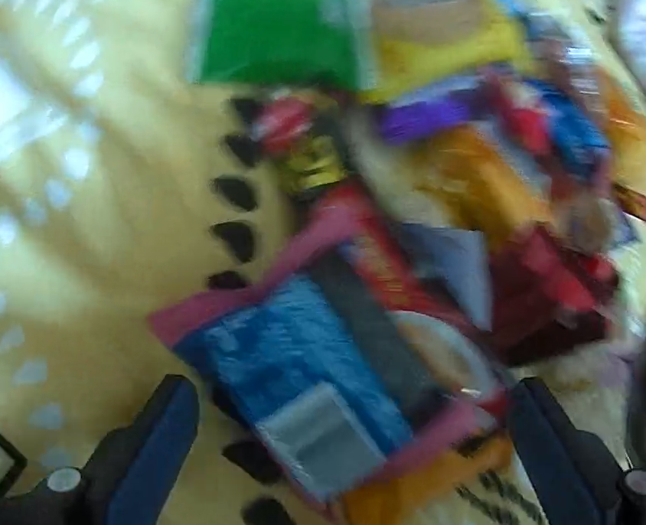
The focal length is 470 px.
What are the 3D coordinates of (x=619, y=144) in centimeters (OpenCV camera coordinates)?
(16.9, -6.9, 22.5)

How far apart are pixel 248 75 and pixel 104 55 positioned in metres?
0.057

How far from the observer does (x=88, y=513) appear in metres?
0.067

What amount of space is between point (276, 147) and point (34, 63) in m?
0.090

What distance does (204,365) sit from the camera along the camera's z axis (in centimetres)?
12.0

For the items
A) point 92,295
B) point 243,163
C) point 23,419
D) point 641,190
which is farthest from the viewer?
point 641,190

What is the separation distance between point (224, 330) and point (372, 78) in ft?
0.371

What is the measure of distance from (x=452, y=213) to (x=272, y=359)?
0.121 m

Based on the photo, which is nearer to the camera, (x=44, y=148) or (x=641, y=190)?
(x=44, y=148)

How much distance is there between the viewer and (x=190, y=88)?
0.148 metres

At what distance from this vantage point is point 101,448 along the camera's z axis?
8.2 centimetres

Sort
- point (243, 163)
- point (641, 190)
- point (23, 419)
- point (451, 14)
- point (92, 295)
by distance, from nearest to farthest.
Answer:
point (23, 419), point (92, 295), point (243, 163), point (451, 14), point (641, 190)

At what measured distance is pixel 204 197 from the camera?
0.462 feet

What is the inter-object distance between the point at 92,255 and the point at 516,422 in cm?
11.4

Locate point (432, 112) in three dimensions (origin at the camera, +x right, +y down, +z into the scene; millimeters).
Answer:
(46, -64, 188)

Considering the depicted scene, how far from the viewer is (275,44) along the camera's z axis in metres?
0.166

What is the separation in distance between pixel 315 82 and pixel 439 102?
54mm

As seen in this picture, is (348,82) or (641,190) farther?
(641,190)

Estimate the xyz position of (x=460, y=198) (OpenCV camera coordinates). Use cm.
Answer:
(6.1, -2.9, 20.2)

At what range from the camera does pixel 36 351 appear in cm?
9.3

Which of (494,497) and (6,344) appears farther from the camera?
(494,497)

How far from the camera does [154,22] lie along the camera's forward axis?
14.2 cm

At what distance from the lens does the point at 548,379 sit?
0.248 meters
